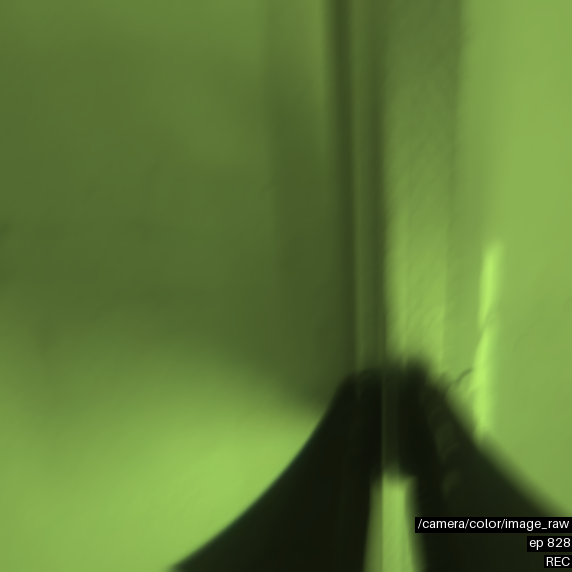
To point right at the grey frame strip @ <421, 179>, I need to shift 0 inches right and 2 inches up.
